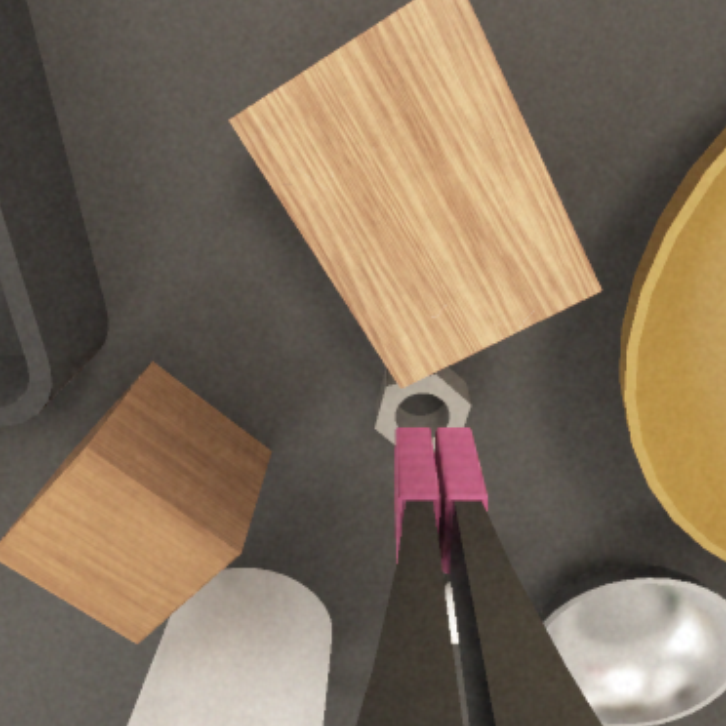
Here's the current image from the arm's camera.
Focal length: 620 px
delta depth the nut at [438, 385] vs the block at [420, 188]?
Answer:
That's about 68 millimeters.
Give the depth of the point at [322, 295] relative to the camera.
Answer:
I'd say 228 millimeters.
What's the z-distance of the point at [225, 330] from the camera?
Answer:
I'd say 237 millimeters.
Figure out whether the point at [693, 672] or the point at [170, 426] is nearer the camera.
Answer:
The point at [170, 426] is nearer the lens.
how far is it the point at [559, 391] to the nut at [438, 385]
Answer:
They're about 53 millimeters apart.
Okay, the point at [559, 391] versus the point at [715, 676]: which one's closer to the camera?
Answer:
I'd say the point at [559, 391].
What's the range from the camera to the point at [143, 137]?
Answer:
Roughly 205 millimeters.
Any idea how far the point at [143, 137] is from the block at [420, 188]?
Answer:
It comes to 106 millimeters.
